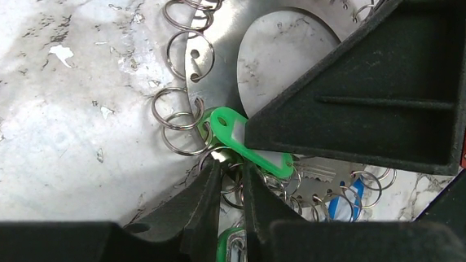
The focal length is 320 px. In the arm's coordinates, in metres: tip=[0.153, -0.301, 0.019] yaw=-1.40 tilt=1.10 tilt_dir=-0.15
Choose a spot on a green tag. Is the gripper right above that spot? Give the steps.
Green tag: pixel (228, 124)
Going straight down, the gripper lands at: (229, 168)
Error right in the image ~ -0.006 m
Error up in the image ~ 0.019 m
Image right, in the arm's axes = (cos(yaw), sin(yaw)) = (cos(-1.40), sin(-1.40)) = (0.170, -0.985)
Image up, in the arm's axes = (-sin(yaw), cos(yaw)) = (0.985, 0.170)
Move = error right * image right + error up * image up = -0.006 * (0.170, -0.985) + 0.019 * (0.985, 0.170) = (0.018, 0.009) m
Target = tip + move = (0.153, -0.301) + (0.018, 0.009) = (0.171, -0.292) m
Length of the move = sqrt(0.018**2 + 0.009**2) = 0.02012 m
Lined up (within 0.02 m)? 0.02012 >= 0.02, so no
